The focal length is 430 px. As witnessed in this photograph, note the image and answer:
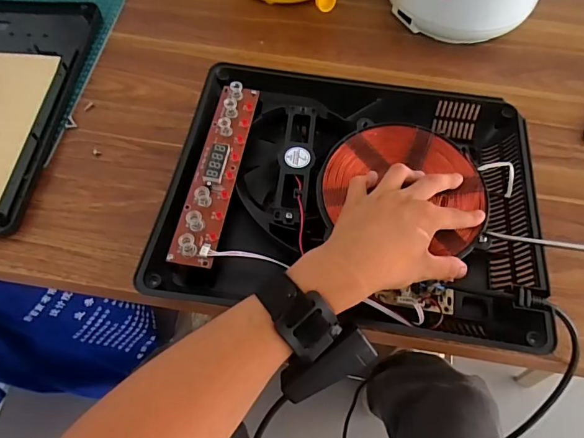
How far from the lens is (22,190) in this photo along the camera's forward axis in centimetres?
45.7

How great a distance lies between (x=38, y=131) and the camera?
1.614 feet

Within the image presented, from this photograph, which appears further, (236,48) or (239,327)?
(236,48)

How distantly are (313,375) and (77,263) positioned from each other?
10.14 inches

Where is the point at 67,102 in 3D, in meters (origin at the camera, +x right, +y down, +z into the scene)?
(-0.264, -0.138, 0.521)

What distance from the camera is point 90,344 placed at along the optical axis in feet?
3.128

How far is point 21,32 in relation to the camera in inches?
22.87

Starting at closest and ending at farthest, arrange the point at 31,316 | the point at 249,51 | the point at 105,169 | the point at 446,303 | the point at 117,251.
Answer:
1. the point at 446,303
2. the point at 117,251
3. the point at 105,169
4. the point at 249,51
5. the point at 31,316

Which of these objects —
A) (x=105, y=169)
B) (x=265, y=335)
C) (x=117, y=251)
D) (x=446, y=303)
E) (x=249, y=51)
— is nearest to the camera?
(x=265, y=335)

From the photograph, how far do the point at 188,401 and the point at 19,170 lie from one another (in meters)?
0.353

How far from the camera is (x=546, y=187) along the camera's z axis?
0.480 m

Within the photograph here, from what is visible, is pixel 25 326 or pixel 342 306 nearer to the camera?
pixel 342 306

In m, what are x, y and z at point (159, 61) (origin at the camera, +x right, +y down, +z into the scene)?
(-0.170, -0.204, 0.565)

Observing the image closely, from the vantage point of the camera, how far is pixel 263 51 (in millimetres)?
580

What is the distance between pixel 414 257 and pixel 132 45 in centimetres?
46.8

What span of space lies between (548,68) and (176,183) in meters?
0.513

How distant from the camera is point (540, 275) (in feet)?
1.197

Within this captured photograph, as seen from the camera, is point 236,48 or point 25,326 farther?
point 25,326

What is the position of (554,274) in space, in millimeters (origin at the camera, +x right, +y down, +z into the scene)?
(260, 55, 421)

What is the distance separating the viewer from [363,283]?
29.0 cm

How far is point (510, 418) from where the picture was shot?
1.047 m

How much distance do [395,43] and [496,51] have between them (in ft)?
0.460

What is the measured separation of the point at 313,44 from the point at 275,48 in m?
0.052
